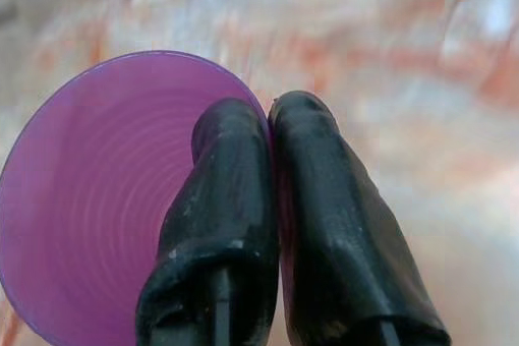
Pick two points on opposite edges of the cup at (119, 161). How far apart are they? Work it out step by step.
Real size ~ 7.2 cm
Edges: (34, 330), (176, 52)
Apparent size = sqrt((176 - 34)**2 + (330 - 52)**2) = 312 px
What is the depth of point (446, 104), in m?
0.25
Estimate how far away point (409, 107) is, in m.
0.26
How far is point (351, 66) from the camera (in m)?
0.31
